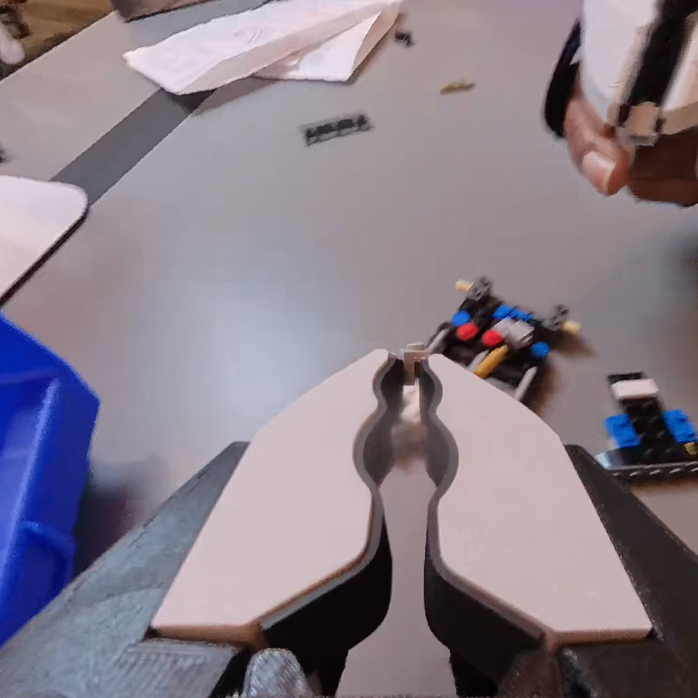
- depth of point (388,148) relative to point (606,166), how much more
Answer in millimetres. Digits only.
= 193
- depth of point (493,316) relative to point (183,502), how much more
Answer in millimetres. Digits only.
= 156
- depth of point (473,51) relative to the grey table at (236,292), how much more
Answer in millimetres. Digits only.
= 145
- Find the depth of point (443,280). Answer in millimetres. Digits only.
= 271
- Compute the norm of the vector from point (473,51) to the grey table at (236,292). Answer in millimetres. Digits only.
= 309
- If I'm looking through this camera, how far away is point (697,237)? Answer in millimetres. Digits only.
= 263
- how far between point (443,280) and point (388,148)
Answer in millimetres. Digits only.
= 134
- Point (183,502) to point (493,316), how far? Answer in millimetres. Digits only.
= 189
